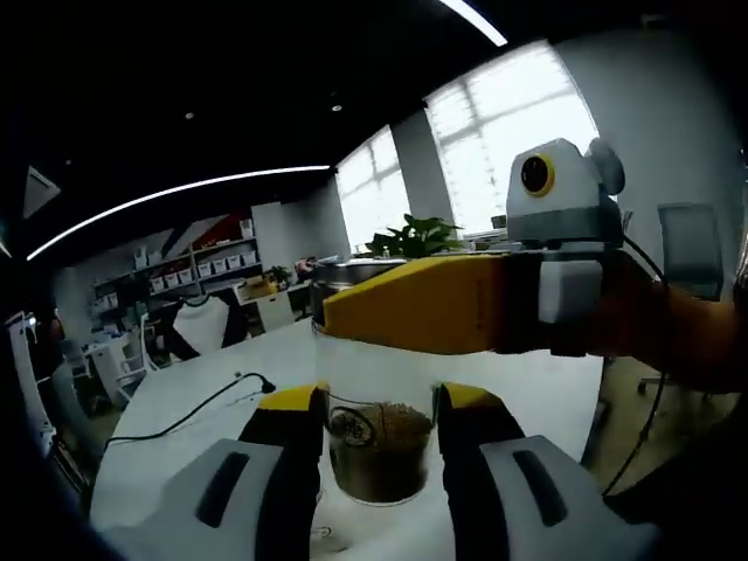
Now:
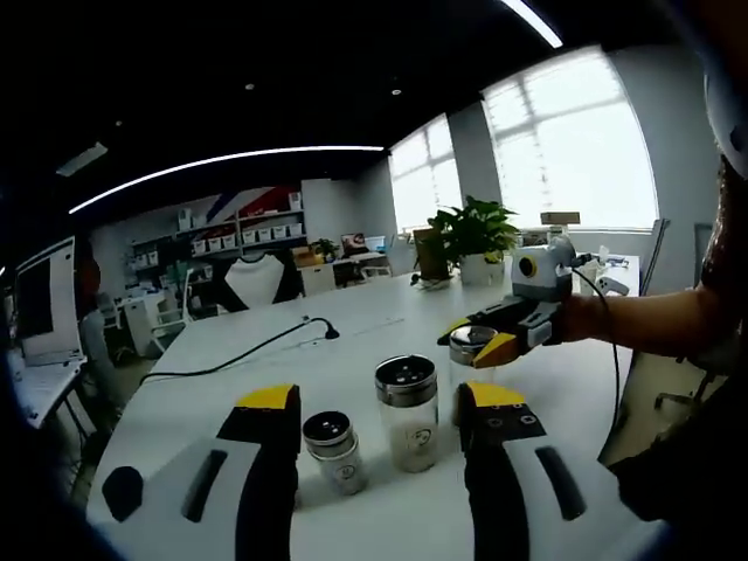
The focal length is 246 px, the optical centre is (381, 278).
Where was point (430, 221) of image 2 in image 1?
[369, 245]
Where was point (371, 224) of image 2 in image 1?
[323, 246]
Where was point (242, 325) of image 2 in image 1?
[189, 378]
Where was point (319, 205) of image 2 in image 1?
[271, 230]
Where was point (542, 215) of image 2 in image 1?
[493, 219]
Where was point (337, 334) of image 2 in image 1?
[273, 387]
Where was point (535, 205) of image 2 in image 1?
[485, 209]
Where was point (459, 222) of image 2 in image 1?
[399, 244]
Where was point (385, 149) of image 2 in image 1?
[331, 167]
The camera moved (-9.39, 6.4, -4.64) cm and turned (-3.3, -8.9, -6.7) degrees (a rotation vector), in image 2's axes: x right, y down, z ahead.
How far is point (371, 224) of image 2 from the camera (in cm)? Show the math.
Match in image 1: (323, 246)
Lens distortion: small
Corrected for the turn = (323, 246) rotated by (3.3, 8.9, 6.7) degrees = (367, 228)
Parallax in x = 367 - 371 = -4 px, too small to triangulate
Depth ≈ 541.5 cm
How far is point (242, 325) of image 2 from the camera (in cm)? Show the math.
Match in image 1: (189, 378)
Lens distortion: too large to triangulate
Depth ≈ 79.8 cm
